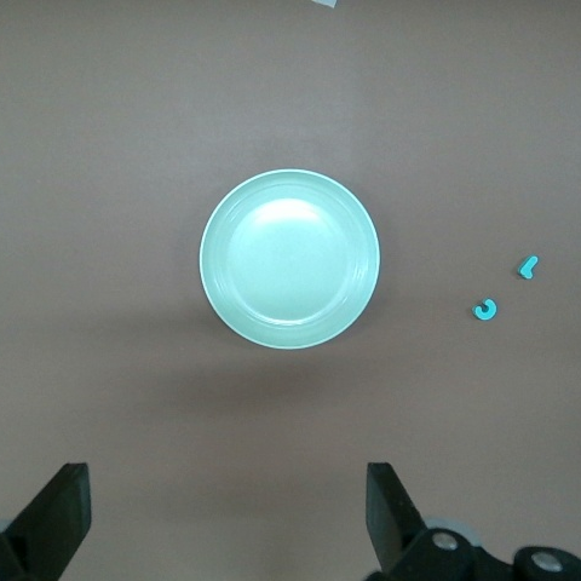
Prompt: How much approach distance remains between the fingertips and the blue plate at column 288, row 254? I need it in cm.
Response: Looks like 37.4 cm.

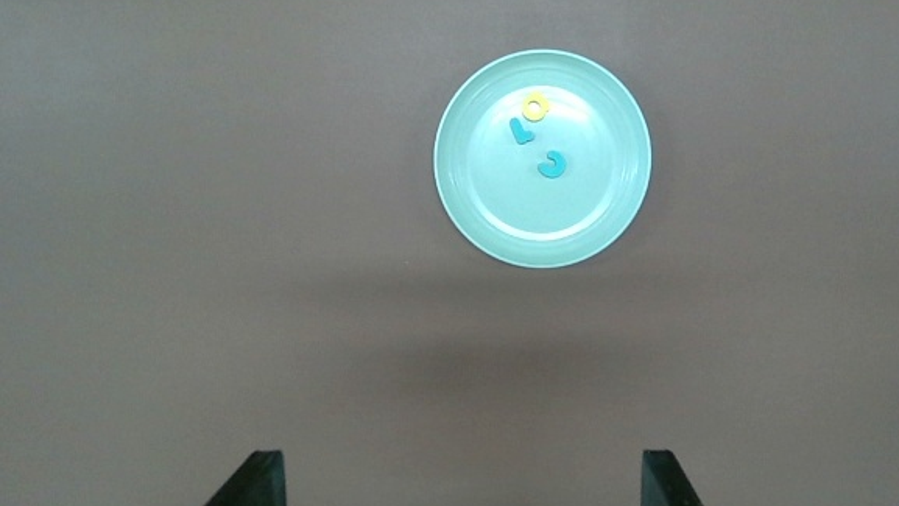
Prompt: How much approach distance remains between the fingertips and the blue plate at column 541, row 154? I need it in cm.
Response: Looks like 41.0 cm.

